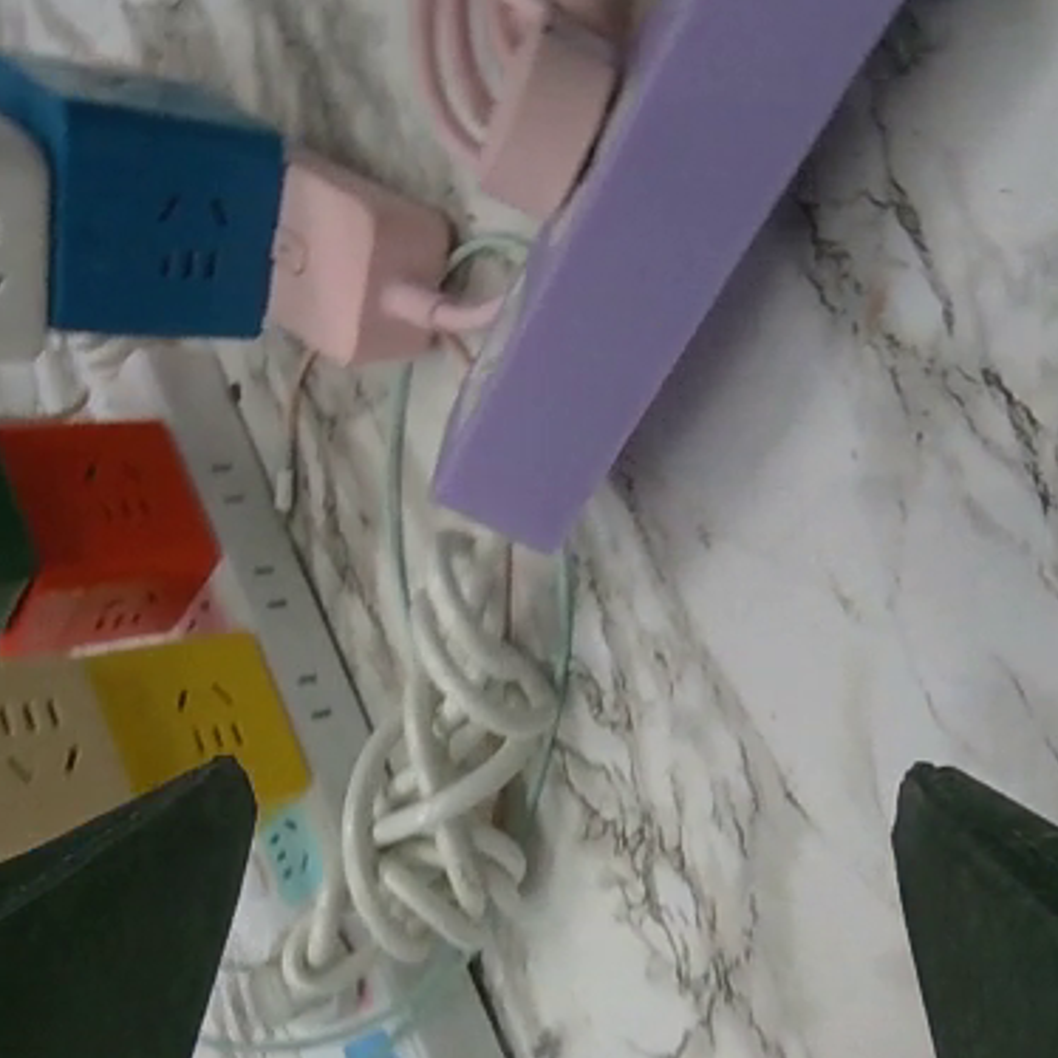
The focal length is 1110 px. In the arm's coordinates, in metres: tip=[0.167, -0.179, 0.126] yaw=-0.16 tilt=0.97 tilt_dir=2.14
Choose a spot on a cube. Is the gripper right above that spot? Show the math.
Cube: pixel (168, 179)
Where the gripper would land: (978, 666)
Gap right in the picture ≈ -0.194 m
Gap up in the picture ≈ 0.112 m
Picture right, in the arm's axes = (cos(yaw), sin(yaw)) = (cos(-0.16), sin(-0.16)) = (0.987, -0.159)
Picture up, in the arm's axes = (-sin(yaw), cos(yaw)) = (0.159, 0.987)
Move = gap right × picture right + gap up × picture up = -0.194 × (0.987, -0.159) + 0.112 × (0.159, 0.987) = (-0.174, 0.141) m
Goal = tip + move = (0.167, -0.179) + (-0.174, 0.141) = (-0.007, -0.038) m
Length of the move = √((-0.174)² + 0.141²) = 0.224 m
Lined up (within 0.02 m)? 0.224 ≥ 0.02, so no
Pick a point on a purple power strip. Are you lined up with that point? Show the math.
Purple power strip: pixel (751, 52)
Where the gripper would land: (978, 666)
Gap right in the picture ≈ -0.021 m
Gap up in the picture ≈ 0.110 m
Picture right, in the arm's axes = (cos(yaw), sin(yaw)) = (cos(-0.16), sin(-0.16)) = (0.987, -0.159)
Picture up, in the arm's axes = (-sin(yaw), cos(yaw)) = (0.159, 0.987)
Move = gap right × picture right + gap up × picture up = -0.021 × (0.987, -0.159) + 0.110 × (0.159, 0.987) = (-0.003, 0.112) m
Goal = tip + move = (0.167, -0.179) + (-0.003, 0.112) = (0.164, -0.067) m
Length of the move = √((-0.003)² + 0.112²) = 0.112 m
Lined up (within 0.02 m)? 0.112 ≥ 0.02, so no
